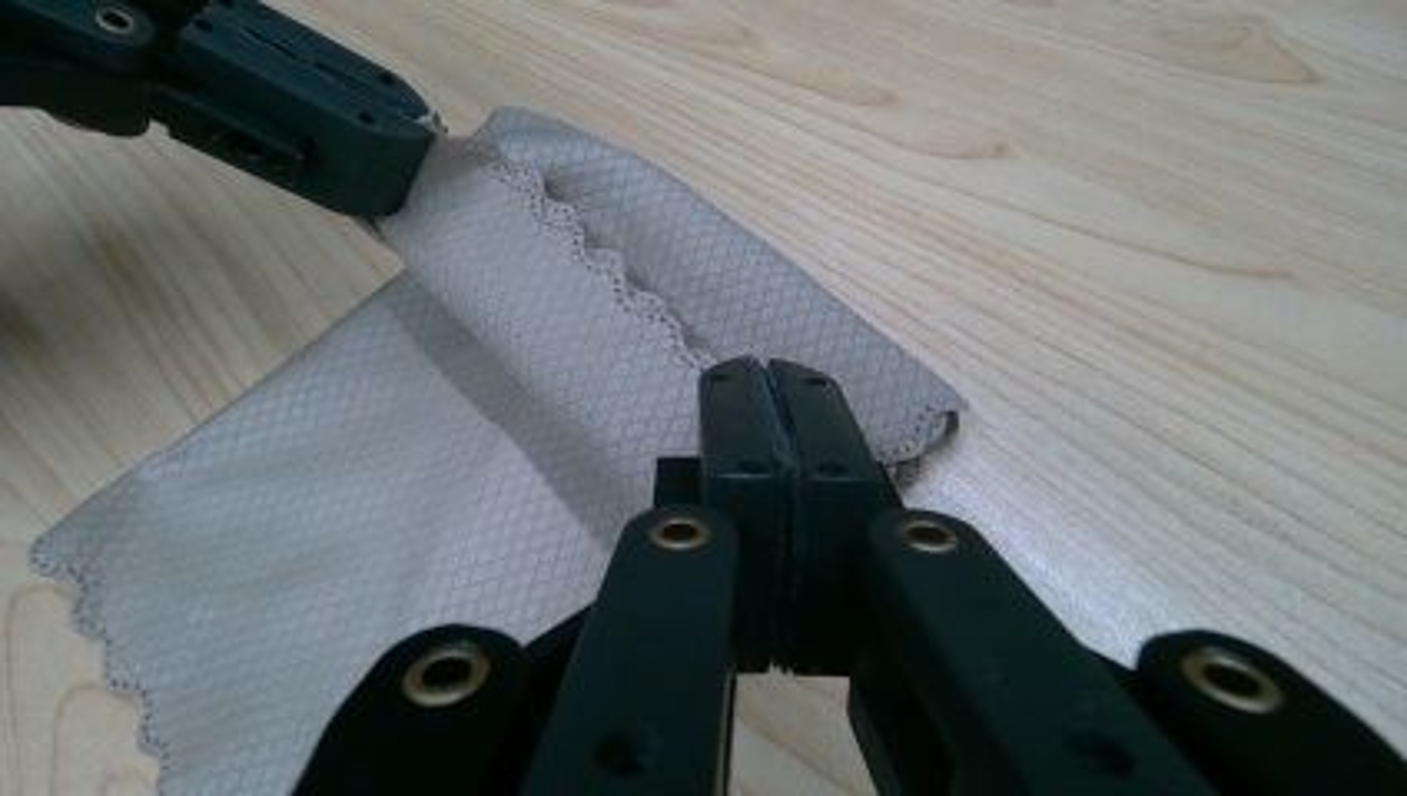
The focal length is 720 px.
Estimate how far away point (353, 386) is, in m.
0.158
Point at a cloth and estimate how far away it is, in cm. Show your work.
Location: (403, 495)
Endpoints: (76, 616), (773, 251)
Size in the image = √((773 − 76)² + (616 − 251)²) = 787 px
Real size ≈ 16.1 cm
Distance = focal length × real size / size in the image = 720 × 16.1 / 787 = 14.7 cm
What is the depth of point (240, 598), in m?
0.144
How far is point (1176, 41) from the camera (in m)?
0.187
